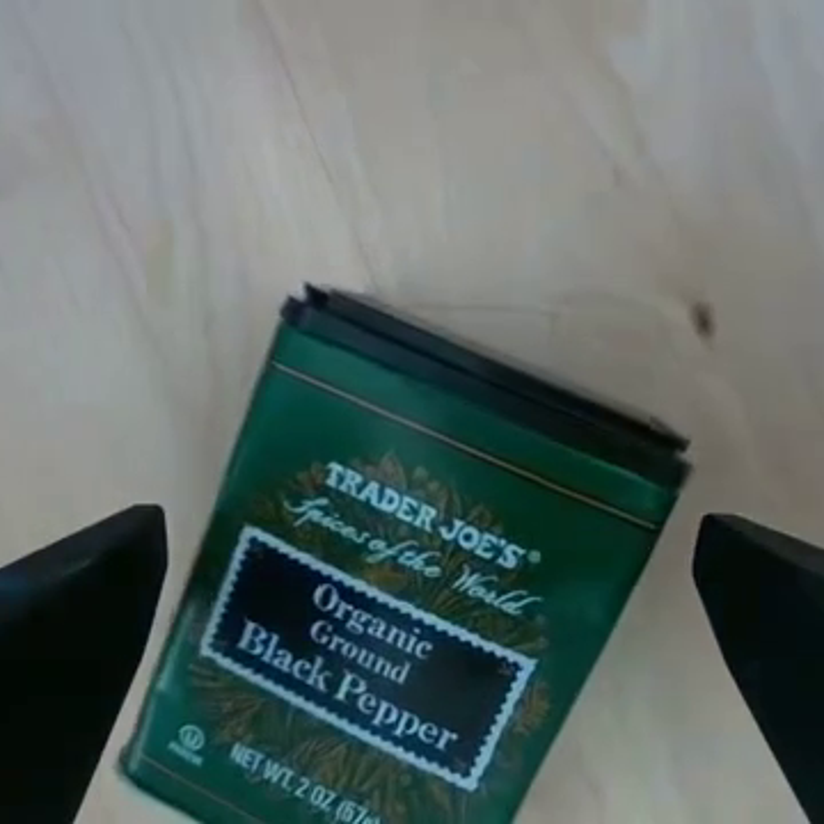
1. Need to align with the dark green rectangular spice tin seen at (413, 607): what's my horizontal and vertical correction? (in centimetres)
0.4 cm to the left / 0.1 cm down
